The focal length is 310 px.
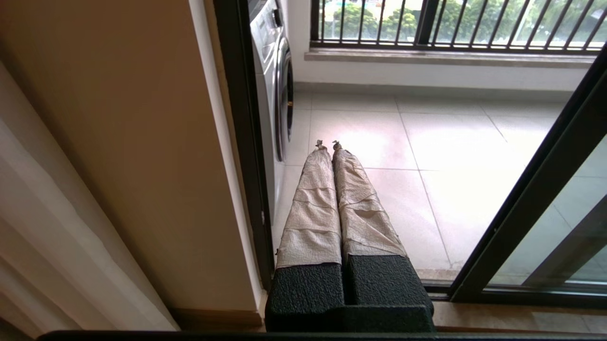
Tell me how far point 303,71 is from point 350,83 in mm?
349

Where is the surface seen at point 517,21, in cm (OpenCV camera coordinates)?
(140.8, -103.1, 205.6)

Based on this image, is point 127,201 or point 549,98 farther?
point 549,98

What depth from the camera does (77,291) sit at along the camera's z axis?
601 mm

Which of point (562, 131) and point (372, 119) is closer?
point (562, 131)

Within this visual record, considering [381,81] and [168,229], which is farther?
[381,81]

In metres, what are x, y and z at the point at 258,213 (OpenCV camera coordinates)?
(-0.119, 0.095, 0.792)

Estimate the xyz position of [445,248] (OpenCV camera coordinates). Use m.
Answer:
(0.601, 0.314, 1.342)

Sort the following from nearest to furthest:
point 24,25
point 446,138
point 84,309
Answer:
point 24,25, point 84,309, point 446,138

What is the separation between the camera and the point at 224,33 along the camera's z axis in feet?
1.606

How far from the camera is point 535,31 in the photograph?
2098 millimetres

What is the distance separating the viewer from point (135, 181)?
60.0cm

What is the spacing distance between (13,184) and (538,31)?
2.787 meters

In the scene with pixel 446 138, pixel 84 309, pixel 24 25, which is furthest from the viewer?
pixel 446 138

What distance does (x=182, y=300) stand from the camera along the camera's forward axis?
3.044 feet

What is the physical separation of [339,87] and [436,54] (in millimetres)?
695

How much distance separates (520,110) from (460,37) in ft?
2.110

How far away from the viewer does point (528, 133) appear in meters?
1.902

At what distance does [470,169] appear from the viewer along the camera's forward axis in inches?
66.64

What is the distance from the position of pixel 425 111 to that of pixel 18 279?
2.092 m

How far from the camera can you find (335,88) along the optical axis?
2281 mm

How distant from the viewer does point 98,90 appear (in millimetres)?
471

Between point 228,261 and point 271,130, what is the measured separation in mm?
439
